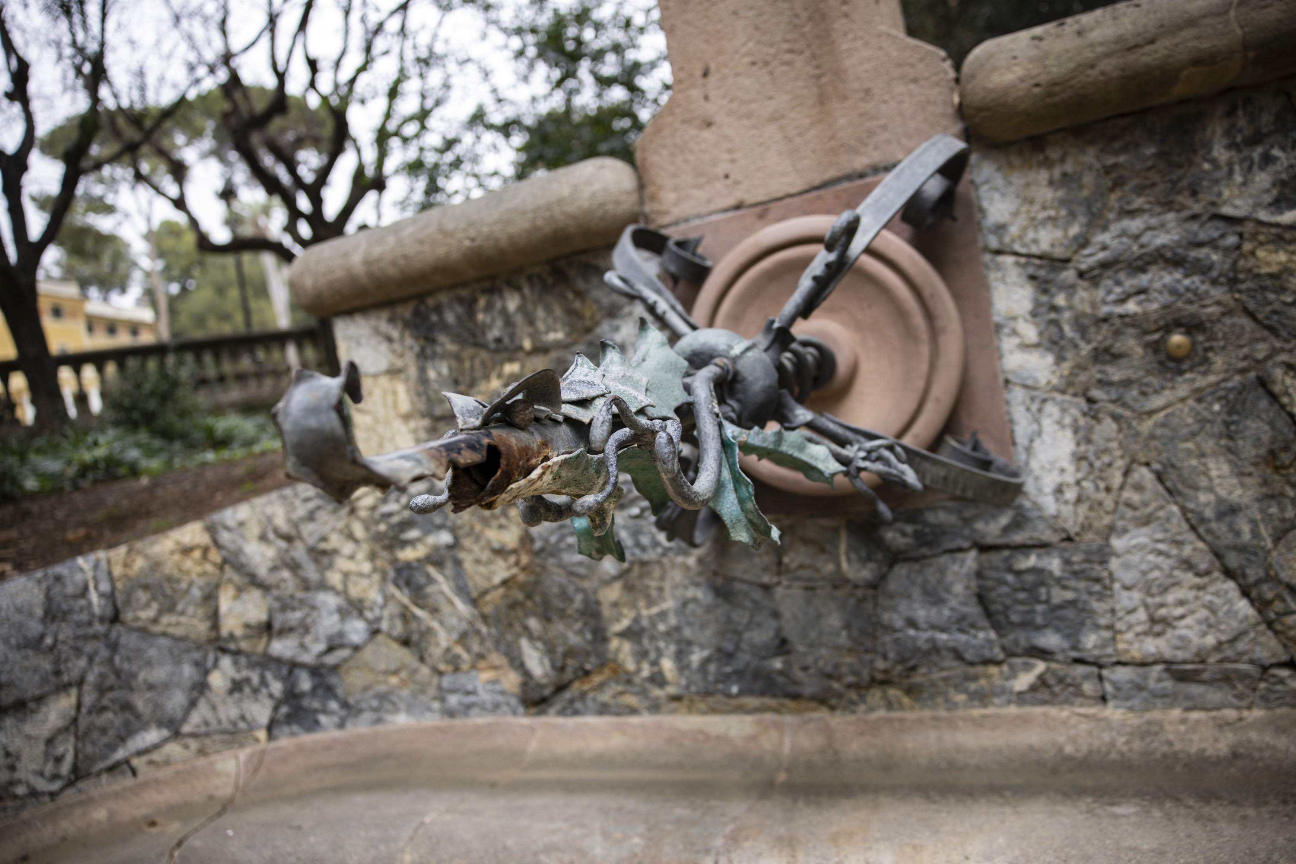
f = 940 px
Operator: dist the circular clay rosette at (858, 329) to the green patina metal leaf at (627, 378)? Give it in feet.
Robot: 1.7 ft
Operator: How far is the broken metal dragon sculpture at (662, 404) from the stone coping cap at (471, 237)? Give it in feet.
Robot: 2.2 ft
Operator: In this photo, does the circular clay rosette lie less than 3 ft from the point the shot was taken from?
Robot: nope
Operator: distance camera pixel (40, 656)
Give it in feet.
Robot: 4.7 ft
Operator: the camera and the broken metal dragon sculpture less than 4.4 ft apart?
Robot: yep
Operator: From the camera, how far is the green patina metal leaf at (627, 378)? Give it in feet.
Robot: 2.8 ft
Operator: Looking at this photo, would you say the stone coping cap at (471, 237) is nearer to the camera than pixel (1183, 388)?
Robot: nope
